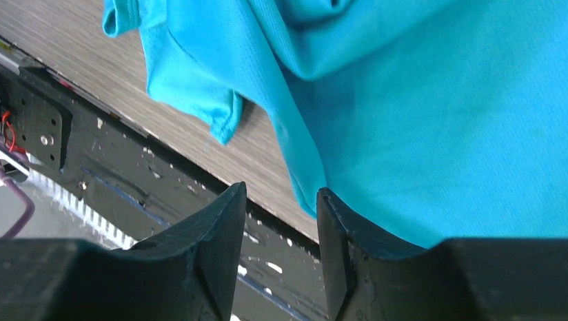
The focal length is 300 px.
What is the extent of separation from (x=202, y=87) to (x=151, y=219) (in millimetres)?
161

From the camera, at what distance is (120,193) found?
0.28 m

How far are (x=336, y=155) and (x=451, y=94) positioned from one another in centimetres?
7.1

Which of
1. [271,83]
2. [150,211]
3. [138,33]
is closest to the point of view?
[271,83]

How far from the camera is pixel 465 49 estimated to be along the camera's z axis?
0.475 ft

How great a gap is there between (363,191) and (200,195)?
13.3 cm

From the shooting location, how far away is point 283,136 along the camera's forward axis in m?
0.14

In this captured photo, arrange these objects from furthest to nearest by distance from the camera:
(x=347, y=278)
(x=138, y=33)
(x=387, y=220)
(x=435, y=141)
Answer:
(x=138, y=33), (x=387, y=220), (x=435, y=141), (x=347, y=278)

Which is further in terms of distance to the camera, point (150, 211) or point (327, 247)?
point (150, 211)

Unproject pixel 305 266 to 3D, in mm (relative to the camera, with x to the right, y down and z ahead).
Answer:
(17, 81, 227)

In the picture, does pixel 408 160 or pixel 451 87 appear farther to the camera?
pixel 408 160

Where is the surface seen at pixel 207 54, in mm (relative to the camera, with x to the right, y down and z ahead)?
(-36, -51, 142)

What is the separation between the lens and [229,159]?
22.3 cm

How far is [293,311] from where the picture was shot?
24.5 cm

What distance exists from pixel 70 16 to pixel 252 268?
253 millimetres

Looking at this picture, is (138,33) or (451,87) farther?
(138,33)

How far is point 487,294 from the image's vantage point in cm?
3.1

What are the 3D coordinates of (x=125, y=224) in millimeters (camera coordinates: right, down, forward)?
(-154, 62, 290)

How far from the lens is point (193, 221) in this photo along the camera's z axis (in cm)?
9.7

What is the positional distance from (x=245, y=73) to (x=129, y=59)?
145mm

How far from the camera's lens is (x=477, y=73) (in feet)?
0.48

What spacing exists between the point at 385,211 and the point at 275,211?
79 millimetres

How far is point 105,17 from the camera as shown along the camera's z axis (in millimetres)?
192
